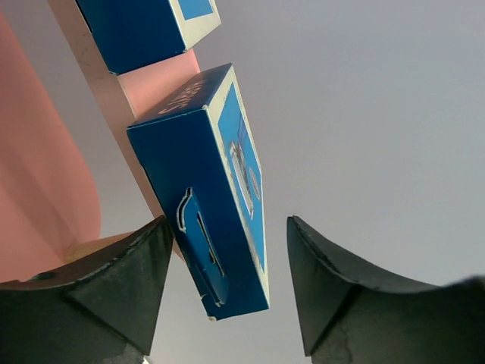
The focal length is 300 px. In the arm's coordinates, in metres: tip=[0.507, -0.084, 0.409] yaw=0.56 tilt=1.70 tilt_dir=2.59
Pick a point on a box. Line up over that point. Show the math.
Box: at (192, 143)
Spot straight below the gripper: (230, 219)
Offset right in the picture ≈ -0.045 m
Offset up in the picture ≈ -0.015 m (measured parallel to the ground, though from here the point appears above the landing spot)
Picture right, in the arm's axes = (cos(yaw), sin(yaw)) = (cos(0.56), sin(0.56)) = (0.847, 0.531)
Picture up, in the arm's axes = (-sin(yaw), cos(yaw)) = (-0.531, 0.847)
Move = offset right × picture right + offset up × picture up = -0.045 × (0.847, 0.531) + (-0.015) × (-0.531, 0.847) = (-0.030, -0.037) m
New position = tip + move = (0.507, -0.084) + (-0.030, -0.037) = (0.477, -0.121) m
Distance to move = √((-0.030)² + (-0.037)²) = 0.048 m
Lined up before the move (within 0.02 m)? 0.048 ≥ 0.02, so no
